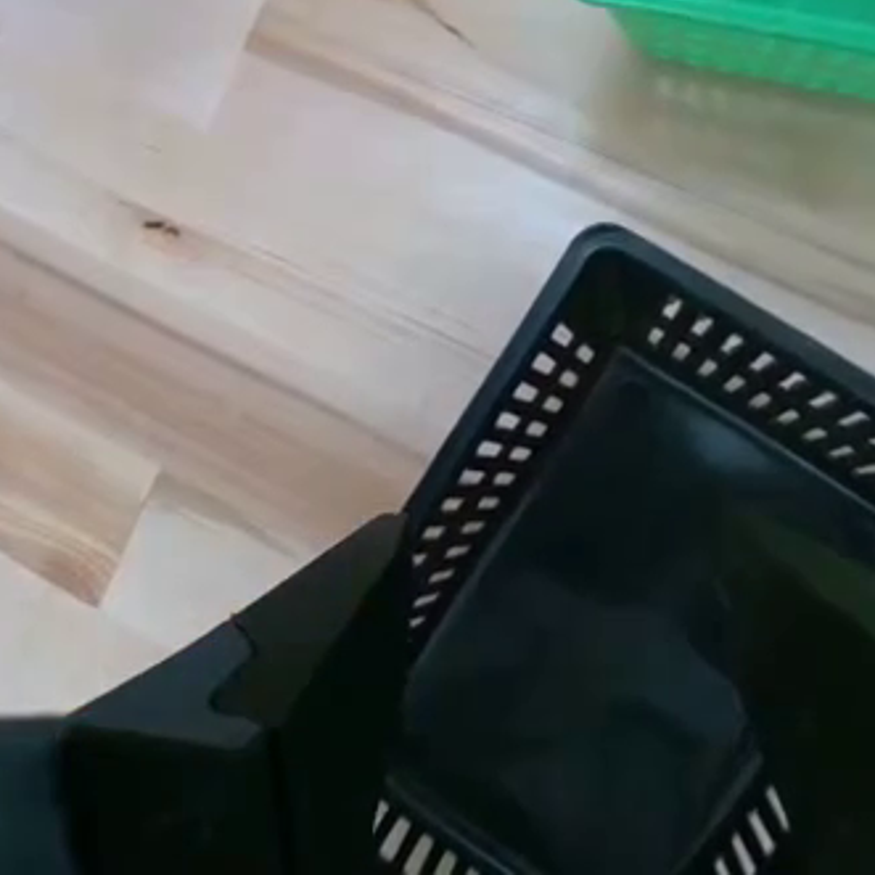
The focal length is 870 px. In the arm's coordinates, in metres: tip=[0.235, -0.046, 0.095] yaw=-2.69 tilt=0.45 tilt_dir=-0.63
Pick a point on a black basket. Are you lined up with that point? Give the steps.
Black basket: pixel (799, 493)
Where the gripper would land: (624, 496)
Gap right in the image ≈ 0.041 m
Gap up in the image ≈ 0.001 m
Image right, in the arm's axes = (cos(yaw), sin(yaw)) = (cos(-2.69), sin(-2.69)) = (-0.900, -0.436)
Image up, in the arm's axes = (-sin(yaw), cos(yaw)) = (0.436, -0.900)
Move = gap right · image right + gap up · image up = 0.041 · (-0.900, -0.436) + 0.001 · (0.436, -0.900) = (-0.036, -0.019) m
Goal = tip + move = (0.235, -0.046) + (-0.036, -0.019) = (0.199, -0.065) m
Distance to move = √((-0.036)² + (-0.019)²) = 0.041 m
Lined up (within 0.02 m)? 0.041 ≥ 0.02, so no
